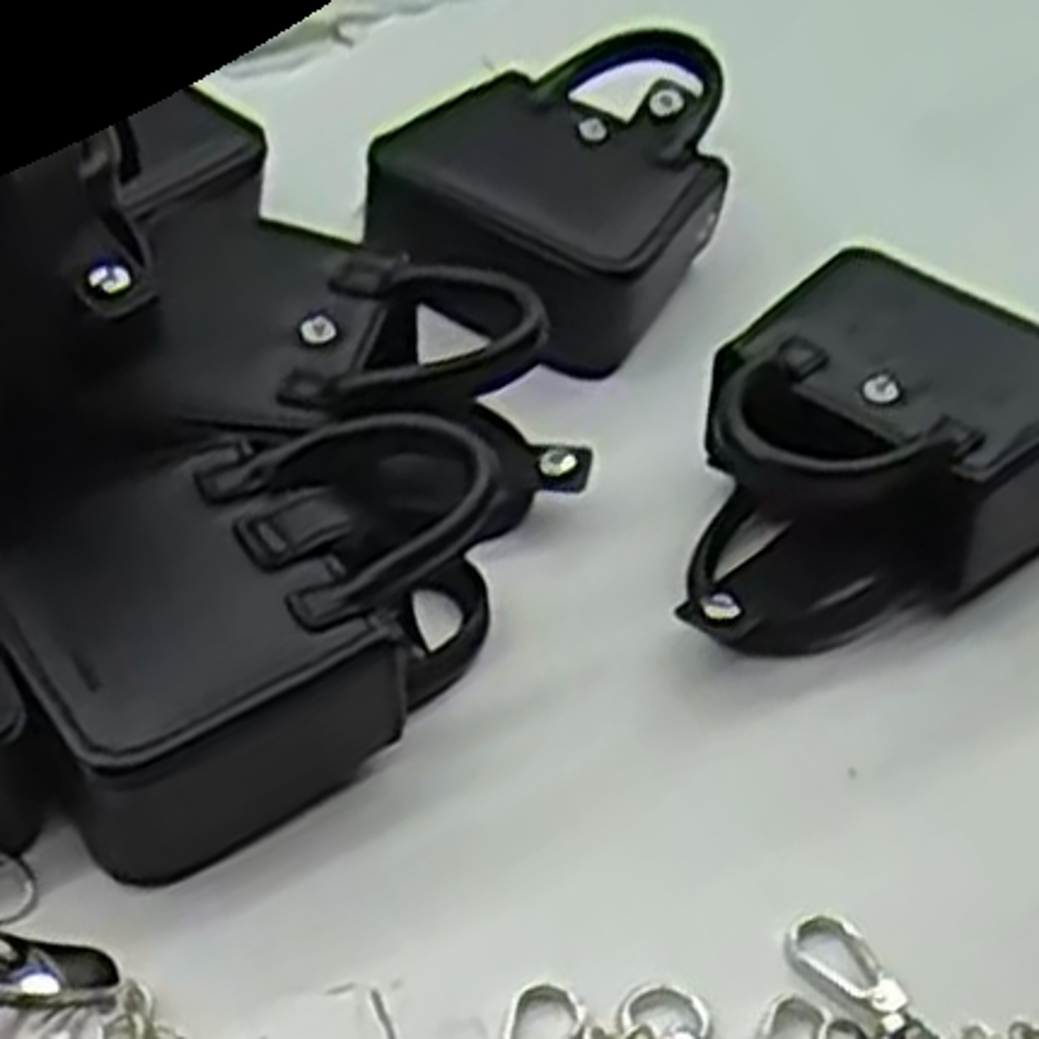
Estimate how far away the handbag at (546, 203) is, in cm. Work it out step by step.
Edges: (364, 203), (724, 203)
Real size ≈ 9.2 cm
Size in pixels = 724 - 364 = 360 px
Focal length ≈ 1780 px
Distance = focal length * real size / size in pixels = 1780 * 9.2 / 360 = 45.5 cm
